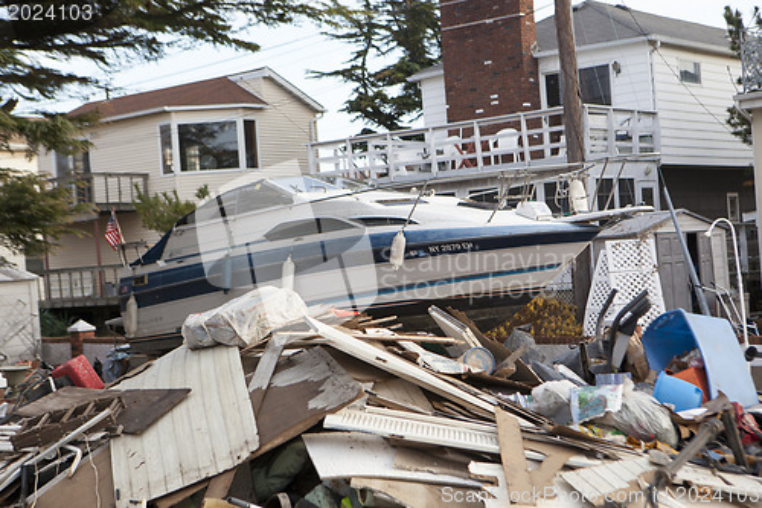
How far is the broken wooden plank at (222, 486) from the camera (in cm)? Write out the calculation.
Edges: (204, 499), (236, 469)
Real size ~ 28.7 cm
Size in pixels = sqrt((236 - 204)**2 + (499 - 469)**2) = 44 px
Focal length ~ 780 px
Distance from the camera = focal length * real size / size in pixels = 780 * 28.7 / 44 = 508.8 cm
